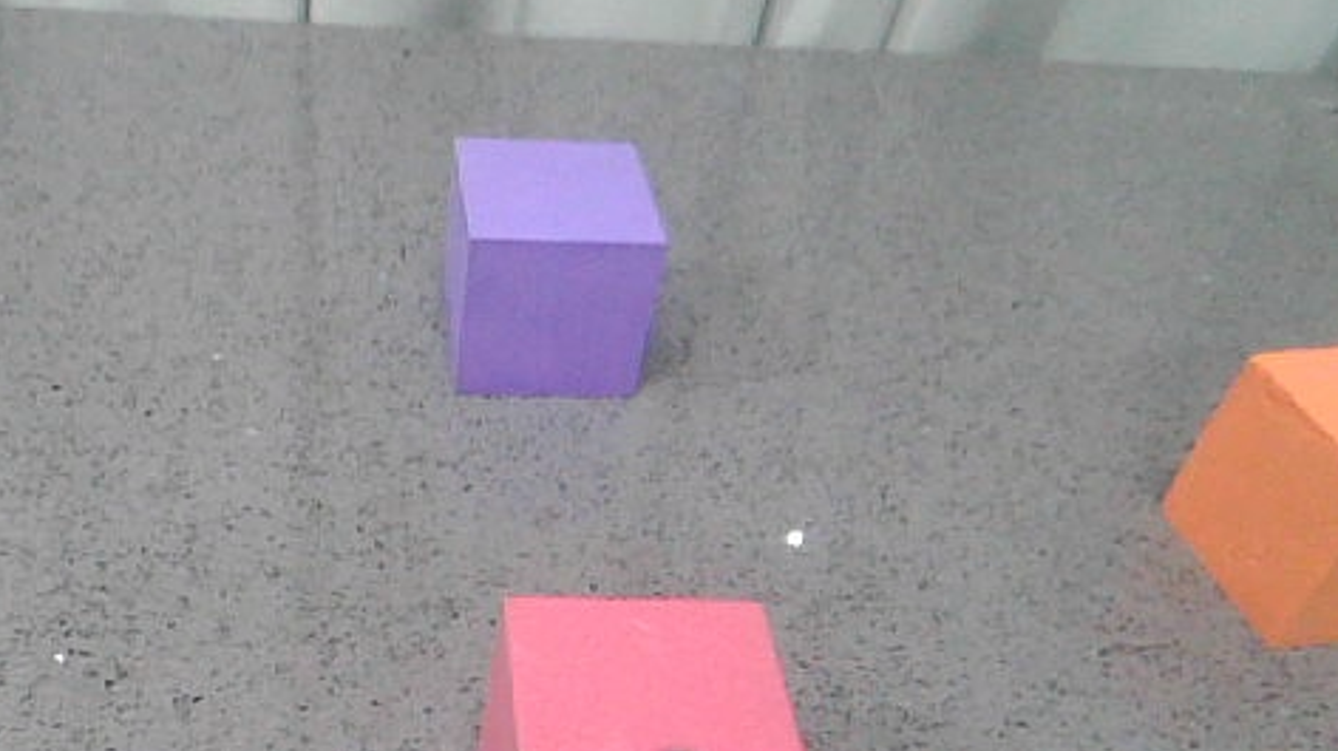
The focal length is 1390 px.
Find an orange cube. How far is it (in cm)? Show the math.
Position in the image: (1296, 488)
Opposite edges: (1268, 352), (1268, 644)
Size in pixels = 644 - 352 = 292 px
Physical size ≈ 8.3 cm
Distance = focal length · physical size / size in pixels = 1390 · 8.3 / 292 = 39.5 cm
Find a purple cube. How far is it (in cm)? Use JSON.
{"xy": [554, 267], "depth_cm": 42.6}
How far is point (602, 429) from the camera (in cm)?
45.2
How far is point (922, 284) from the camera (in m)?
0.526
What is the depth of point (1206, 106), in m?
0.651
